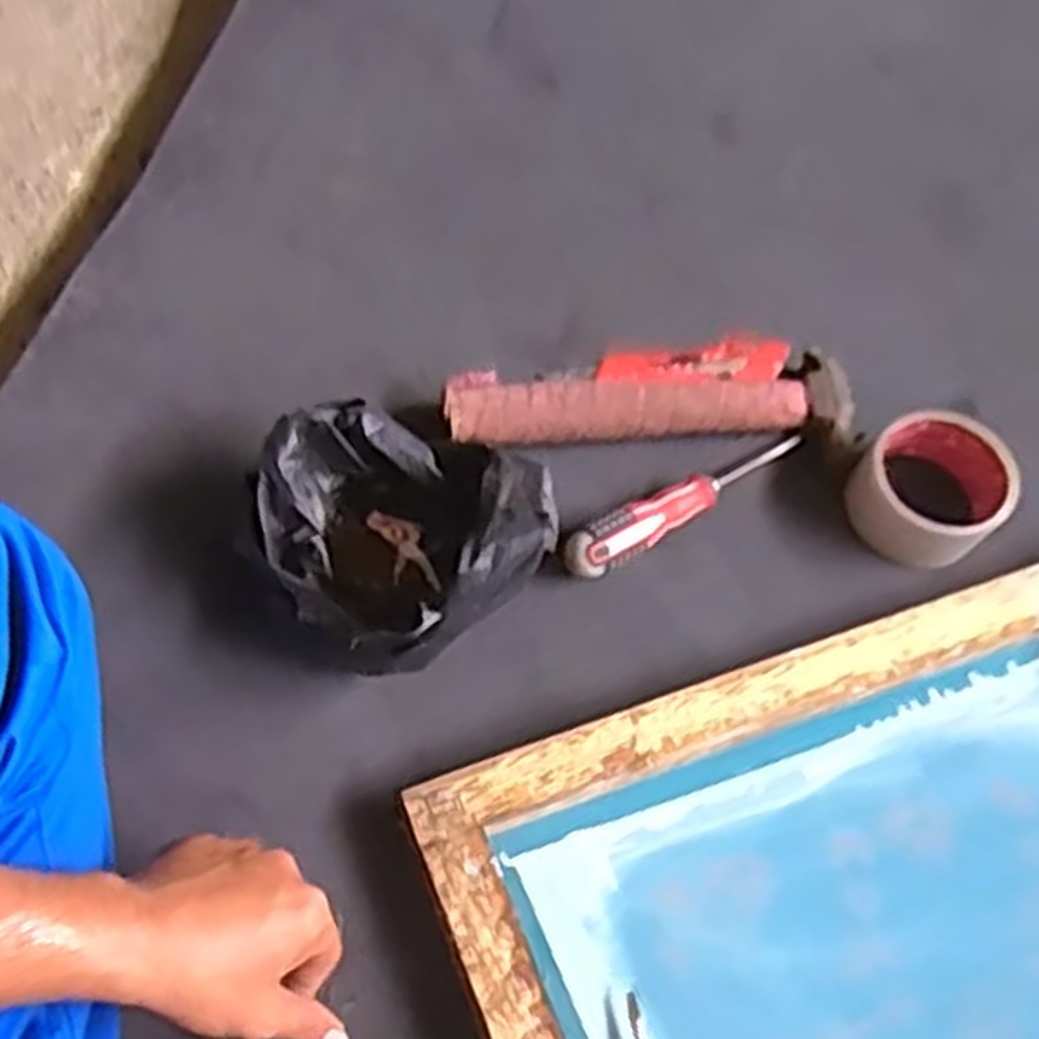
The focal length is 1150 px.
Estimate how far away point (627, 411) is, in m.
0.739
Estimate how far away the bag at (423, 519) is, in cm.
66.2
